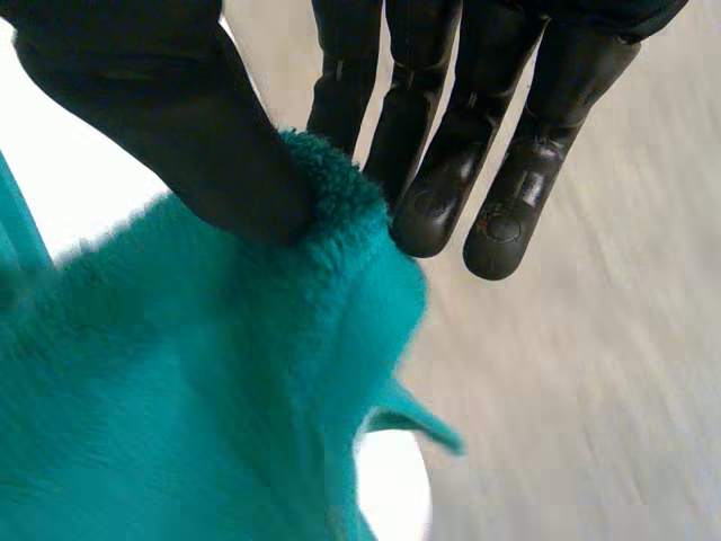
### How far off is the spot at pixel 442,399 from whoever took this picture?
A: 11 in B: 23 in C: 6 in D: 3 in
B

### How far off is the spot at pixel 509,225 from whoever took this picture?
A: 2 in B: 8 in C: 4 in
C

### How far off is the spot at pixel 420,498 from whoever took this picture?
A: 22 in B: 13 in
A

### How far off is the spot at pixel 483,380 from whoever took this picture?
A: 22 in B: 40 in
A

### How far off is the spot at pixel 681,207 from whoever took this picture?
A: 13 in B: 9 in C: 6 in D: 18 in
D

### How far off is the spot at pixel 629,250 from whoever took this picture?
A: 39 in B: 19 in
B

